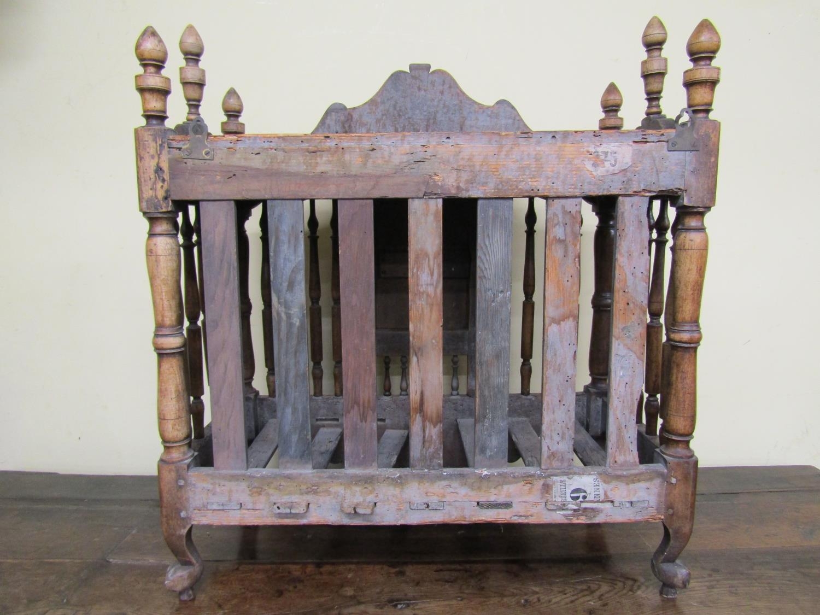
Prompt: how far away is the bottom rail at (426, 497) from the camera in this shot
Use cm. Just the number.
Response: 106.3

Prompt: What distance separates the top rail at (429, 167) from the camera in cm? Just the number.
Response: 101.9

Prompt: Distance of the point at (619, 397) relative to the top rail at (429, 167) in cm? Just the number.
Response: 44.4

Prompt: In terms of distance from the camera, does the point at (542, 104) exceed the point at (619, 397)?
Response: Yes.

